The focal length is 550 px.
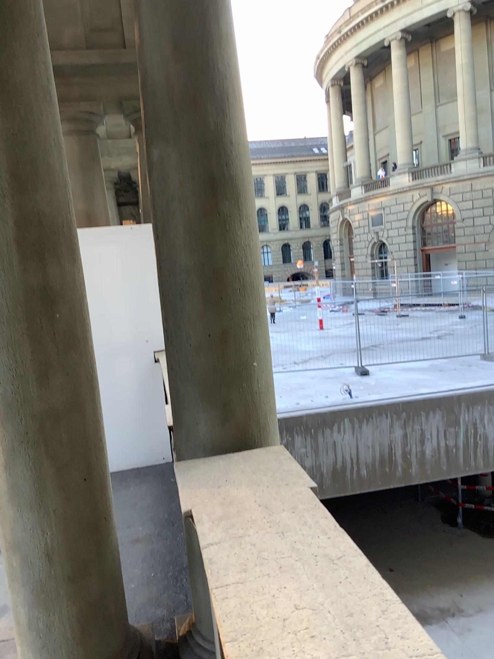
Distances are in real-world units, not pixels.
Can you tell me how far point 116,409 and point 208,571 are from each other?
3632mm

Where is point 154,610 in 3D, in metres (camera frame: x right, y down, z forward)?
(-0.44, 1.37, 2.61)

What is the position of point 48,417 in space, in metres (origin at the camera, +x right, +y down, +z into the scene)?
(-0.67, 0.32, 1.87)

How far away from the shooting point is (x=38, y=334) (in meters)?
1.84

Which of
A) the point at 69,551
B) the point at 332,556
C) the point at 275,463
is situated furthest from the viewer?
the point at 69,551

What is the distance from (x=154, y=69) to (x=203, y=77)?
17 cm

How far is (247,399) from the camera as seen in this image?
6.56ft

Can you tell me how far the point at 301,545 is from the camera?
3.97 feet

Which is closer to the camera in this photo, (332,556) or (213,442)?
(332,556)

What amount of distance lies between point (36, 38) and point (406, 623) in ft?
6.53

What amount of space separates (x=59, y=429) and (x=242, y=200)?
1.04 metres

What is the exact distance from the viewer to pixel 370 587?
41.5 inches

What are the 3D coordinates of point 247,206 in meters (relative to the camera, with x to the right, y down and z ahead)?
(0.00, -0.43, 2.01)

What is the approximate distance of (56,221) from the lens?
6.15ft

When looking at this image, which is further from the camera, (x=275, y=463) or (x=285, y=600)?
(x=275, y=463)

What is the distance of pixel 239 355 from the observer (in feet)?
6.52

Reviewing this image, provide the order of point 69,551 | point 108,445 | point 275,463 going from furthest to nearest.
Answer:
point 108,445 > point 69,551 > point 275,463

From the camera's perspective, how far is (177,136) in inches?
74.3

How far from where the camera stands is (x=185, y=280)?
195 centimetres

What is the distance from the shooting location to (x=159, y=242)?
1.97 meters

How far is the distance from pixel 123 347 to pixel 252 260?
9.52ft

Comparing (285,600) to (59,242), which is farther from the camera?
(59,242)

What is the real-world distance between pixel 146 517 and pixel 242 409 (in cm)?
207
